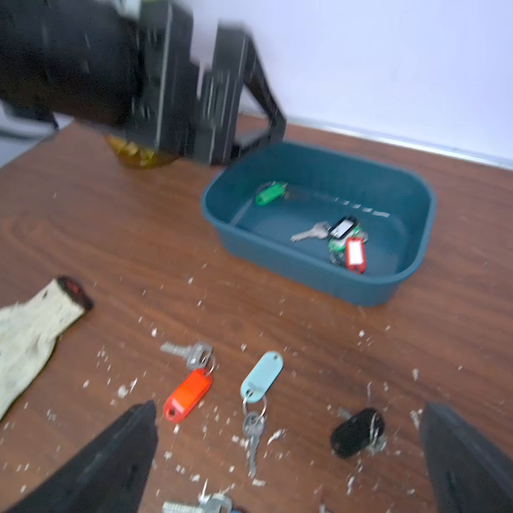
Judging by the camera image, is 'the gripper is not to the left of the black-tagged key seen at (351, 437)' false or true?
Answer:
false
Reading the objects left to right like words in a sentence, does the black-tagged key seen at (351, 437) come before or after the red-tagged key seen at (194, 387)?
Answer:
after
